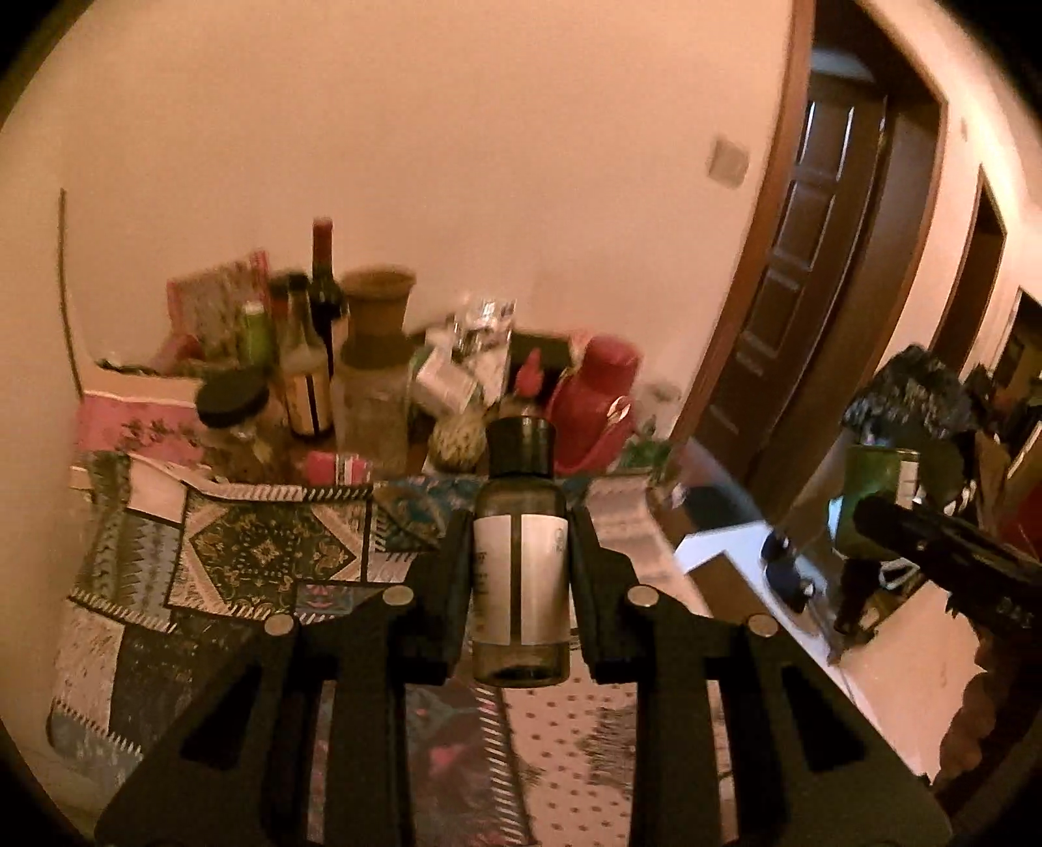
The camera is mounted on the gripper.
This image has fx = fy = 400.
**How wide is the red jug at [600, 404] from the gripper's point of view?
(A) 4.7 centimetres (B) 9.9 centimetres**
B

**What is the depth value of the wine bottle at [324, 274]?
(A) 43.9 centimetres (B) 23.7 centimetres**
A

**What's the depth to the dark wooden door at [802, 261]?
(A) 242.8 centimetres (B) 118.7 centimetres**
B

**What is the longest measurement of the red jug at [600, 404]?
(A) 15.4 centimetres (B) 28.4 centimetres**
A

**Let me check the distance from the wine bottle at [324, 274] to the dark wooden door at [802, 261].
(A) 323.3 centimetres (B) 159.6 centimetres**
B

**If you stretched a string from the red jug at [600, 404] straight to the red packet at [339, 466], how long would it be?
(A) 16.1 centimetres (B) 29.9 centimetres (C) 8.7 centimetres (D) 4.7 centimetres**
B

